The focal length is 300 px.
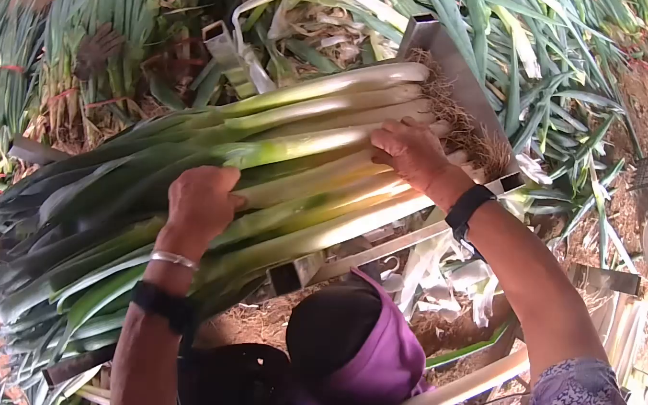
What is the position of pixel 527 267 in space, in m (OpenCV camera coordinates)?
(0.189, 0.057, 0.221)

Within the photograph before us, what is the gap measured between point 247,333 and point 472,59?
86.2cm

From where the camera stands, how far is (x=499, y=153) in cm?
34.7

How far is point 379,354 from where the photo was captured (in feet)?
0.772

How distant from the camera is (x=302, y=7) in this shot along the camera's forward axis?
66.9 cm

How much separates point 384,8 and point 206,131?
50.6cm

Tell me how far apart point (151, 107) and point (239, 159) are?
49.1 cm

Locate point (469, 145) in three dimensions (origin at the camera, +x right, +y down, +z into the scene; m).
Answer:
(0.216, -0.089, 0.399)

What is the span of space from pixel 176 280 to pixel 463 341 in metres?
0.700

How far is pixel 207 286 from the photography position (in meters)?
0.324

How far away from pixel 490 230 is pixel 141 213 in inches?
16.55

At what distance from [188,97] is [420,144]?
650mm

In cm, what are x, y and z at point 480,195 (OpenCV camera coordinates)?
(17.2, -1.0, 29.2)

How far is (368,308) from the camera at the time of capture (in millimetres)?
256

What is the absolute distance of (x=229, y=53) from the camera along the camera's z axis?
30.7cm

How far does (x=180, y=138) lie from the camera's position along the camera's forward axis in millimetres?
397

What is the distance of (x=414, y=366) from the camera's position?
26.0 centimetres

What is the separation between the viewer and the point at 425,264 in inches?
24.46
